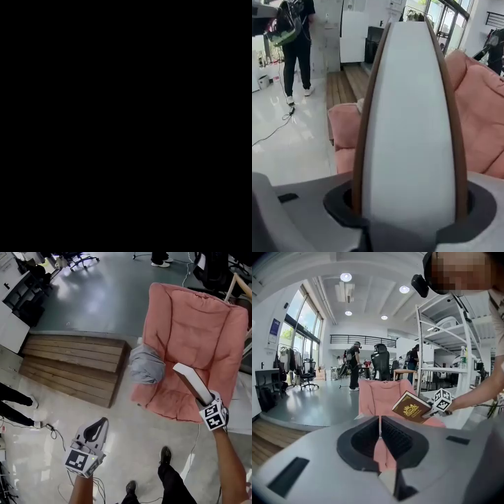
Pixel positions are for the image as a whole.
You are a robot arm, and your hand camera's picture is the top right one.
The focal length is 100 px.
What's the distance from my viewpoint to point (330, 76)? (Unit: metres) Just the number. 1.941
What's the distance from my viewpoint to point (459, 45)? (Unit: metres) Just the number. 3.103
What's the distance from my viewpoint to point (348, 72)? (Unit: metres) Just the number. 1.860
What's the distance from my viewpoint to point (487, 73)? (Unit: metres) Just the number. 0.272
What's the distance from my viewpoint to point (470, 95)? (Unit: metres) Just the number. 0.342
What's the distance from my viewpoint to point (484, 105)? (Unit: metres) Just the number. 0.292
